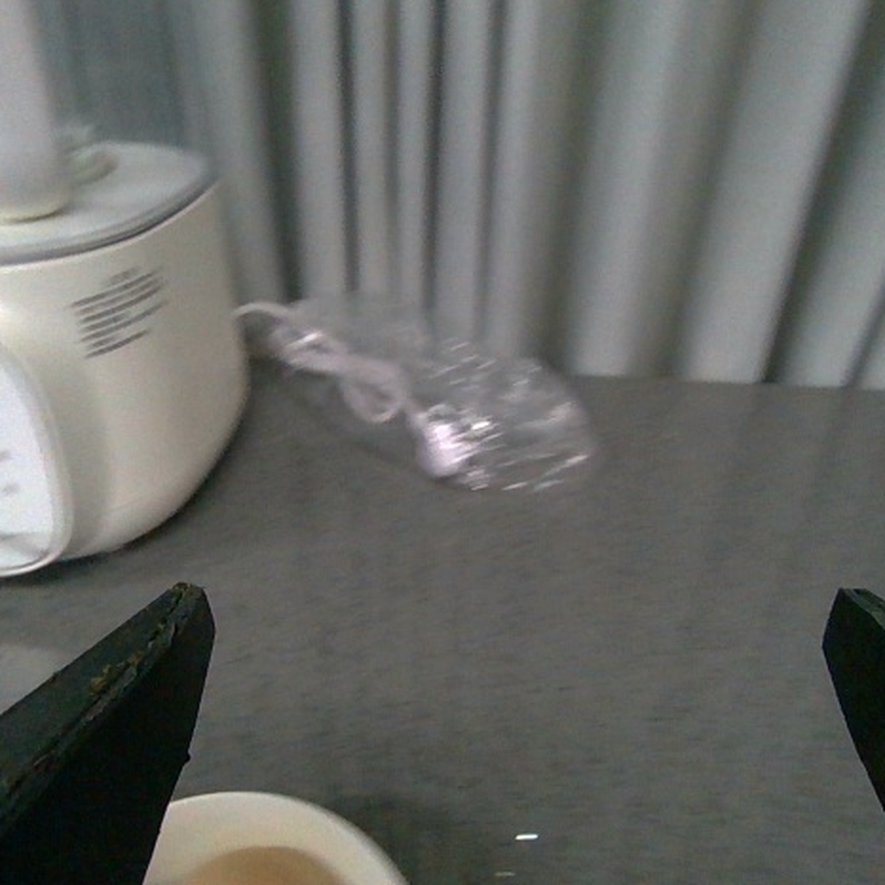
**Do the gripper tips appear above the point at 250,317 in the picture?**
no

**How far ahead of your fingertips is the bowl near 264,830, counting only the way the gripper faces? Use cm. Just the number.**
6.1

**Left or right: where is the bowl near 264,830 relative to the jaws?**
left

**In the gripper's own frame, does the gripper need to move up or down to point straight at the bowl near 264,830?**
down

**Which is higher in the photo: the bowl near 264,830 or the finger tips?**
the finger tips

